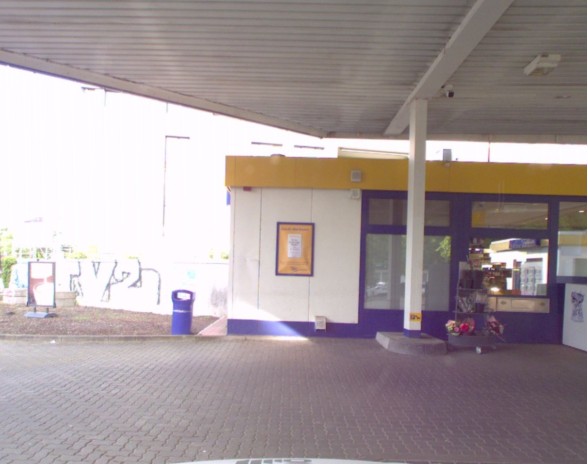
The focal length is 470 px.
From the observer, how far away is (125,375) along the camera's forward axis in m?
6.29

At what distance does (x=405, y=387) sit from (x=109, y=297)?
13.7 m

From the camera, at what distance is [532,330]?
938 cm

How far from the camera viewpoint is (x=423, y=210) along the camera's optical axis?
8761 mm

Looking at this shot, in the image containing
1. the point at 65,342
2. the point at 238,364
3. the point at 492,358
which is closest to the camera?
the point at 238,364

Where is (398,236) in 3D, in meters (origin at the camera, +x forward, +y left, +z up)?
(9.55, -2.07, -0.12)

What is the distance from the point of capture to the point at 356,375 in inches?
253

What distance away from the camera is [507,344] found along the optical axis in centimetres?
904

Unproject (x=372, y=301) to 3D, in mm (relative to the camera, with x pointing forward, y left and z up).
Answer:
(9425, -1570, -1386)

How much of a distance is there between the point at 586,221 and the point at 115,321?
1280 centimetres

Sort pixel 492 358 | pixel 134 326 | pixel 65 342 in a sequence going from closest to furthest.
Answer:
pixel 492 358, pixel 65 342, pixel 134 326

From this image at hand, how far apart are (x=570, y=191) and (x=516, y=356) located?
3.59m

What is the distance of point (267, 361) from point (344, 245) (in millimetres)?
3188

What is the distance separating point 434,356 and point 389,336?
0.99 metres

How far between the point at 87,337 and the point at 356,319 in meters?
5.43

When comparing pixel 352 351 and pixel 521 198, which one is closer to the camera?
pixel 352 351

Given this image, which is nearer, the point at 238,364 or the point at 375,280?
the point at 238,364

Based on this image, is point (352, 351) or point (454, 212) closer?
point (352, 351)

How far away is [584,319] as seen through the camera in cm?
871

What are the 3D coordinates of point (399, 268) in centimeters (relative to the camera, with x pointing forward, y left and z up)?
(952, -209, -74)

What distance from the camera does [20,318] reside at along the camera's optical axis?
477 inches

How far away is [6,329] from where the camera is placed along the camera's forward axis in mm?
9962

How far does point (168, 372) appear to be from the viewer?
6.54 meters
